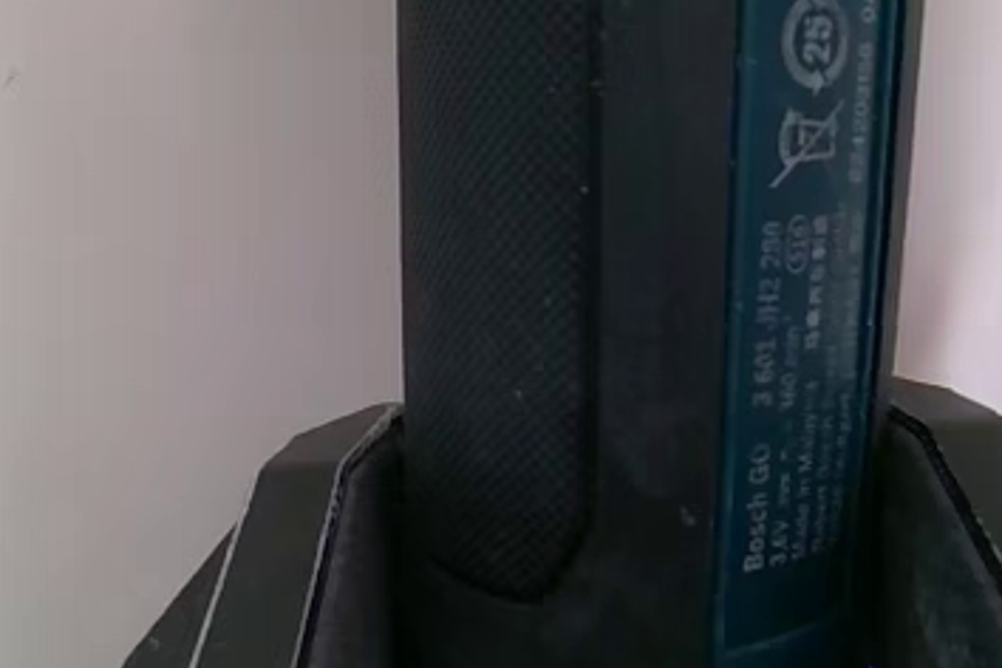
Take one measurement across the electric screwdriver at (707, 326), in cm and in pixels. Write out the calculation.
True size ≈ 3.4 cm
Edge pixels: (406, 326), (887, 326)
Apparent size = 887 − 406 = 481 px
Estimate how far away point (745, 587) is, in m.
0.074
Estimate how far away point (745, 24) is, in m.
0.065
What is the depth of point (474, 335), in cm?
7.5
